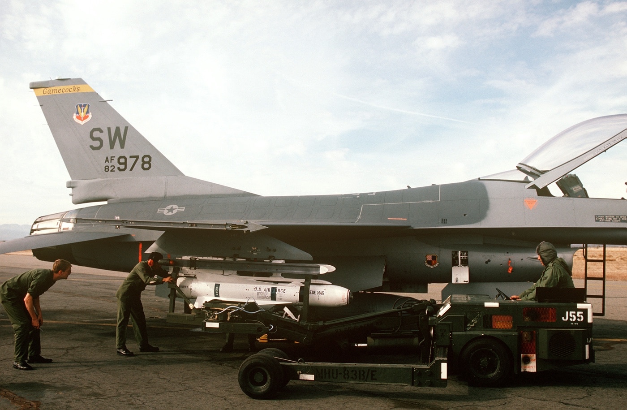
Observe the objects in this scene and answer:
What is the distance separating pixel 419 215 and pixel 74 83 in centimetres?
886

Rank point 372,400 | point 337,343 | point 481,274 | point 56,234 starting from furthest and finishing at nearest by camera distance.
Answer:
1. point 56,234
2. point 481,274
3. point 337,343
4. point 372,400

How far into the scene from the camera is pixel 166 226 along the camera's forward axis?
7.85 meters

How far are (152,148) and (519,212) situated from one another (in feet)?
26.3

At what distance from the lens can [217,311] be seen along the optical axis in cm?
649

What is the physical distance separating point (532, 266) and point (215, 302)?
17.9ft

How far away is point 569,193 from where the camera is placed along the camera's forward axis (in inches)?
316

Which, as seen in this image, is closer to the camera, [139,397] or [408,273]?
[139,397]

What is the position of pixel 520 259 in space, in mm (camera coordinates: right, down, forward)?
(3657, 965, 8055)

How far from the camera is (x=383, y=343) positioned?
249 inches

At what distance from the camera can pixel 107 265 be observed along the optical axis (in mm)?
10211

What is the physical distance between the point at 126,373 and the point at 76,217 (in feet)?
19.4

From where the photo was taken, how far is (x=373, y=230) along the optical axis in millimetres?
8367

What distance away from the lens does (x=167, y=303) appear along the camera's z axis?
14.6 metres

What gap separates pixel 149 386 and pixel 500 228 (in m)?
6.08

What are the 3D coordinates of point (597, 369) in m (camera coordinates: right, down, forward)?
(3.85, 2.22, 6.19)

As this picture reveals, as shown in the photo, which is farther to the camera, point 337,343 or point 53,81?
point 53,81

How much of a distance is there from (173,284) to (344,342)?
9.46 ft

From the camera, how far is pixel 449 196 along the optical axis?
855cm

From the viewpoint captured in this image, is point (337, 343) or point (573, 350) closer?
point (573, 350)

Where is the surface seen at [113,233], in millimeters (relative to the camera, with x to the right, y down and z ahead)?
(-4283, 603, 9750)

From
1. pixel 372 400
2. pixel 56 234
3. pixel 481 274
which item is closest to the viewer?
pixel 372 400

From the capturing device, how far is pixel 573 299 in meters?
5.03
